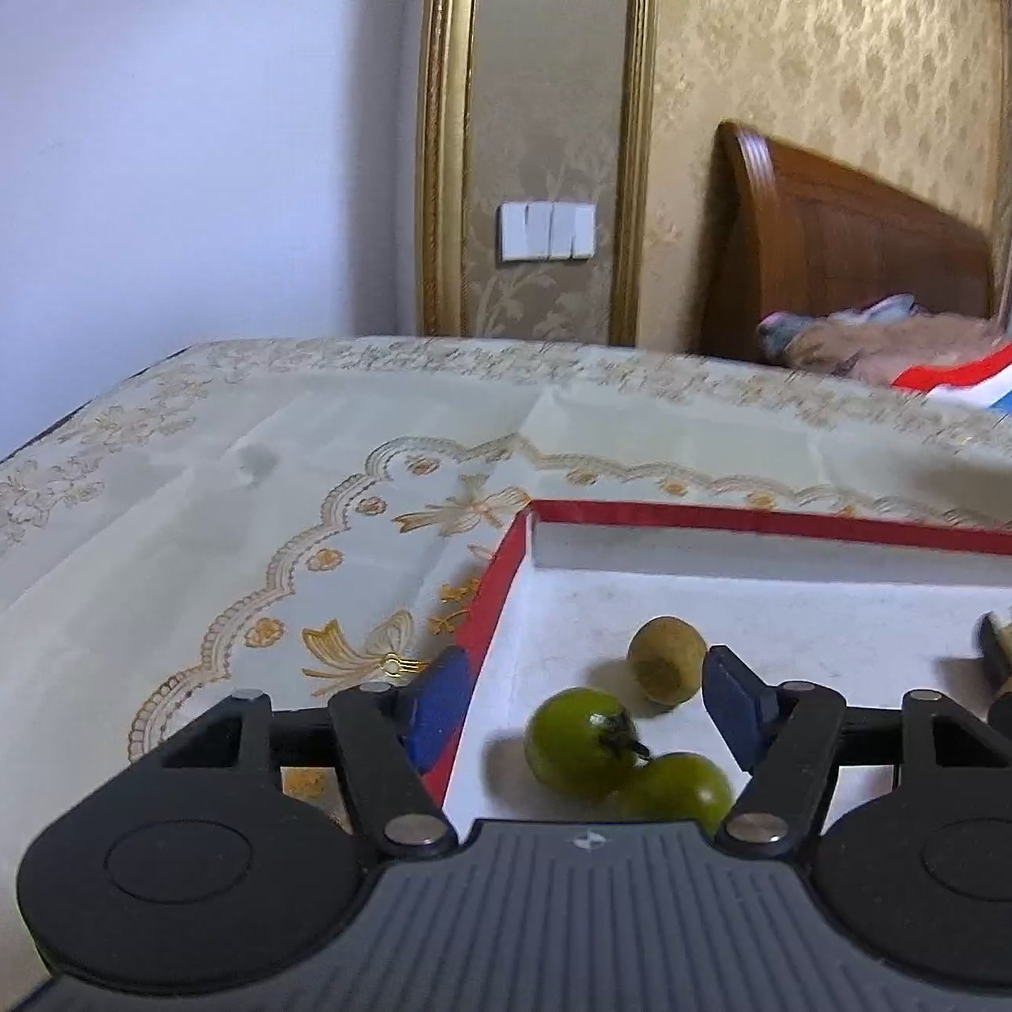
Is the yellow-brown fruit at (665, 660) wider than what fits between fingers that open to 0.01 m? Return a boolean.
True
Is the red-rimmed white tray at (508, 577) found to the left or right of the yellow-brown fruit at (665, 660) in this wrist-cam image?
left
